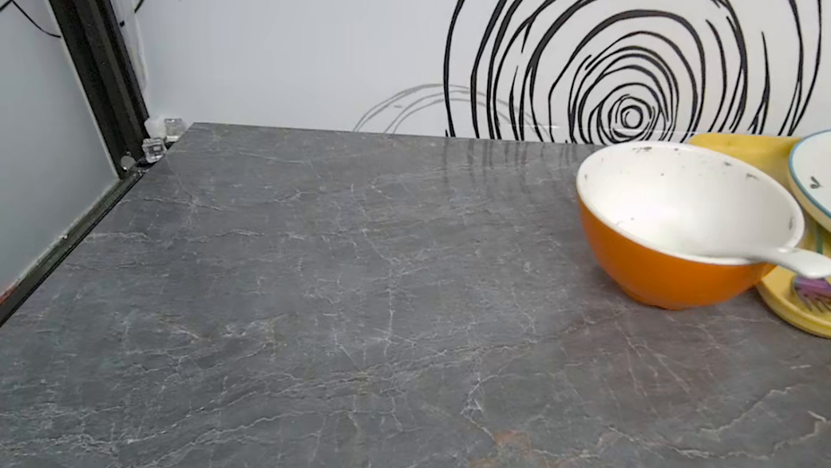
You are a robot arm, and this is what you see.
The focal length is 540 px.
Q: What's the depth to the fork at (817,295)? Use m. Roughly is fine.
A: 0.31 m
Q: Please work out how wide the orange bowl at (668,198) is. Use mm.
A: 116 mm
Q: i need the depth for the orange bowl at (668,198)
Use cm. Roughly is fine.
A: 34 cm
